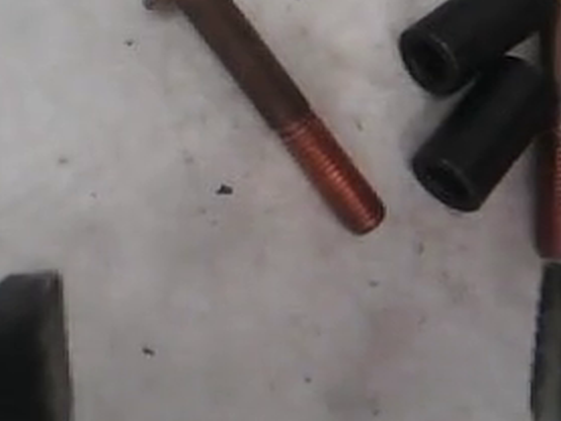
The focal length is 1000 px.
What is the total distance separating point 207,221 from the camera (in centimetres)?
20.2

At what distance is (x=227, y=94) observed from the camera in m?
0.204

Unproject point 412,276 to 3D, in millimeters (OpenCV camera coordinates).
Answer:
(28, 14, 219)

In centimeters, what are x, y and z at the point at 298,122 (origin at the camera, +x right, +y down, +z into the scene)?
(0.4, -1.8, 20.3)

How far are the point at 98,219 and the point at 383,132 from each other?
0.214 feet

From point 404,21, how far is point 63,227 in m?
0.088

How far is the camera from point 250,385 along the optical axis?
20.4 centimetres

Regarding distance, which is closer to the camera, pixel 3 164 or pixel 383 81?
pixel 3 164

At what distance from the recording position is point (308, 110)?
0.205 metres

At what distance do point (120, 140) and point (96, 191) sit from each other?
0.011 m

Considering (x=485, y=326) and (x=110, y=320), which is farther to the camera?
(x=485, y=326)

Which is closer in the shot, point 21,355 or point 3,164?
point 21,355

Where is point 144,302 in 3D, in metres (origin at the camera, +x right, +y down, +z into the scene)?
(-0.026, 0.017, 0.196)

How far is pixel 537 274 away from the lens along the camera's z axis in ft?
0.762

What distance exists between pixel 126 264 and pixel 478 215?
3.19 inches

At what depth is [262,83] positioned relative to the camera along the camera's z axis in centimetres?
20.1

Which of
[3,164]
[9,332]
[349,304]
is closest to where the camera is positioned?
[9,332]

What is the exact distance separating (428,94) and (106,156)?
75 mm

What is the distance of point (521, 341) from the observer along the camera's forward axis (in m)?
0.229

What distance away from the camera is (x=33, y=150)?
189 millimetres

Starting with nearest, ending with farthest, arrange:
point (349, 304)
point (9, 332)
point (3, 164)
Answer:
point (9, 332) < point (3, 164) < point (349, 304)

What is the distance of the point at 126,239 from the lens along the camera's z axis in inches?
7.68

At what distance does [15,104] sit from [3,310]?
9.0cm
